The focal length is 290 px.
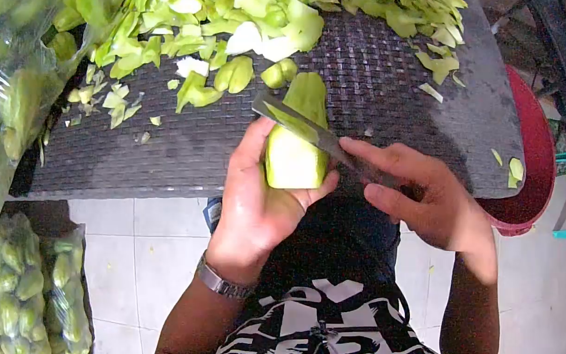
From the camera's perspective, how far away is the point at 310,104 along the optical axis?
276mm

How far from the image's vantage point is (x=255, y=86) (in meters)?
0.38

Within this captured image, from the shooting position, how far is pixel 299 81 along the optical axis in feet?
0.99

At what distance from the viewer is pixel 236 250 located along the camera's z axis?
0.880 feet

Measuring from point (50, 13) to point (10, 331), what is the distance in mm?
986

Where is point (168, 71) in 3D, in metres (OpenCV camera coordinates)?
(-0.164, -0.160, 0.383)

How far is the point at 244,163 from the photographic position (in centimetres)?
26.7

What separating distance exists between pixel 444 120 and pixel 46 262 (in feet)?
4.20

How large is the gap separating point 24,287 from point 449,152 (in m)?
1.22

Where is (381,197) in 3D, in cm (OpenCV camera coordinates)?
(9.1, 1.7, 25.4)

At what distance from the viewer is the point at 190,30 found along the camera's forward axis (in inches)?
14.96

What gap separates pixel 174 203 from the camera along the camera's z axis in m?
1.06

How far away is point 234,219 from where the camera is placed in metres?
0.27

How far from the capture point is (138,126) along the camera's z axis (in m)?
0.37

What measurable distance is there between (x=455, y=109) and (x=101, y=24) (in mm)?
575

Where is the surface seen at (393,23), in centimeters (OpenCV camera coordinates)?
(17.6, -24.0, 37.5)

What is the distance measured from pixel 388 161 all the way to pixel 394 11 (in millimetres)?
286
